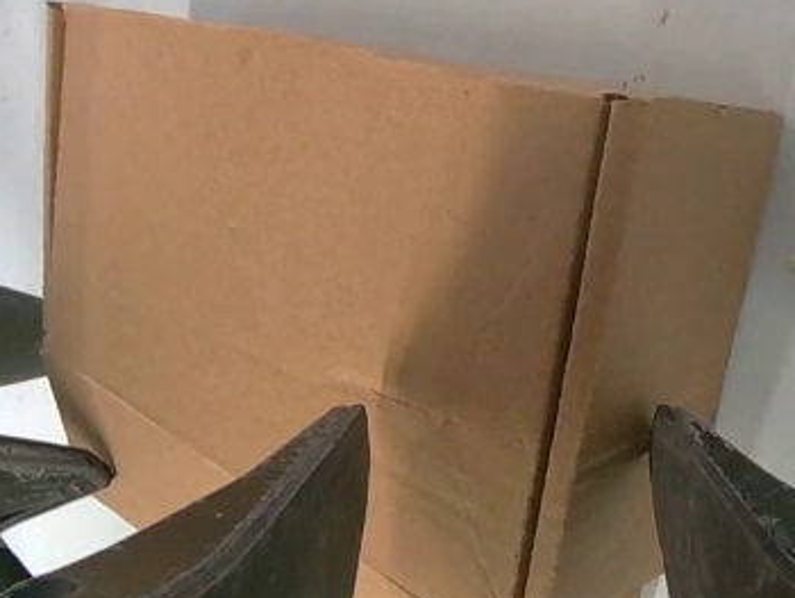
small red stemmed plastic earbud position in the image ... No small red stemmed plastic earbud in view
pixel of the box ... x=323, y=251
